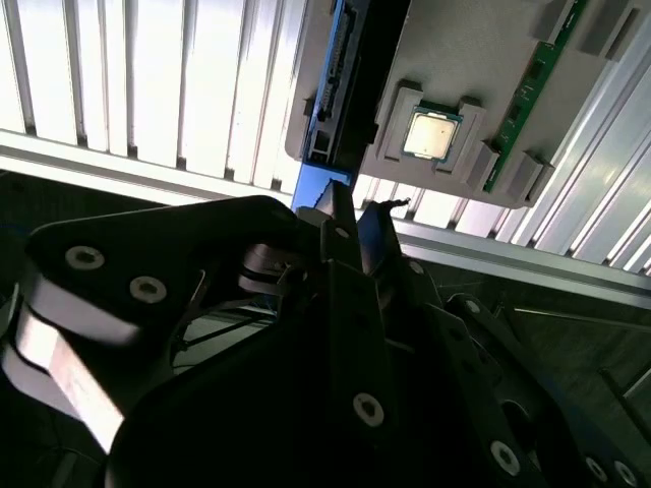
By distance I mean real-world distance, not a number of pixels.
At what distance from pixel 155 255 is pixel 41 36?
0.976ft

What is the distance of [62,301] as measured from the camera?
0.212 feet

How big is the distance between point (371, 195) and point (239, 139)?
4.63 inches

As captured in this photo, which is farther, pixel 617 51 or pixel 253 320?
pixel 253 320

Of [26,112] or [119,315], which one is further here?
[26,112]

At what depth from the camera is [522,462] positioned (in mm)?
66

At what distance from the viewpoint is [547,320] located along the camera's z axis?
130.7 centimetres

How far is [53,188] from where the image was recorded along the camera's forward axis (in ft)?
4.190

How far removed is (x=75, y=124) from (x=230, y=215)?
0.286m

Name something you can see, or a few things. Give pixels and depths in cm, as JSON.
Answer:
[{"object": "chip", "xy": [429, 134], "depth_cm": 29.3}, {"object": "disk", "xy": [326, 102], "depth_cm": 15.3}, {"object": "green memory stick", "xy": [534, 96], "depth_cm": 26.6}]

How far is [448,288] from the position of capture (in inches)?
55.77

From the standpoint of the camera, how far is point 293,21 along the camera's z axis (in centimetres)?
27.0

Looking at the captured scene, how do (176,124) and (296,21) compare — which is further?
(176,124)

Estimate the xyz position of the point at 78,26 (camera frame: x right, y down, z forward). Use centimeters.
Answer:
(-16.9, -14.8, 27.5)

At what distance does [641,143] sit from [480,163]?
5.17 inches

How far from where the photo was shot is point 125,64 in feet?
0.944

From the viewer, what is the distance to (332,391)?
0.064m

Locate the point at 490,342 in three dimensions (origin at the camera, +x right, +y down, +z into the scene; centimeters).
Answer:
(4.5, 2.7, 10.8)
